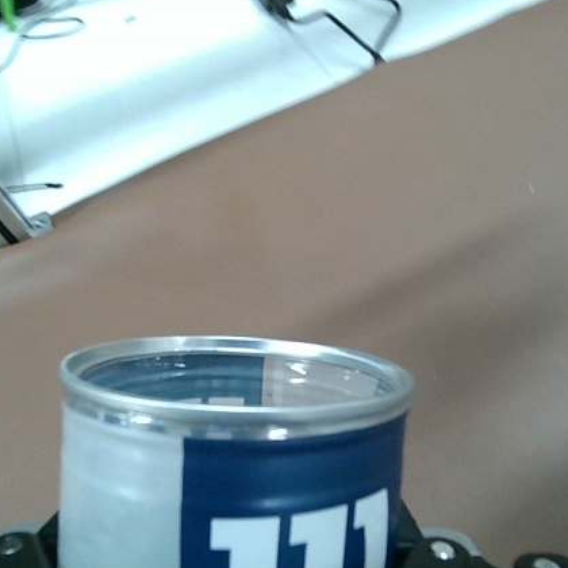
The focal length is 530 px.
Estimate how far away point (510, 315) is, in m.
0.448
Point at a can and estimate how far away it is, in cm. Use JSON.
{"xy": [231, 465], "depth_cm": 9.7}
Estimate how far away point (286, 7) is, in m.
0.766
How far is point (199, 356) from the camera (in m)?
0.172
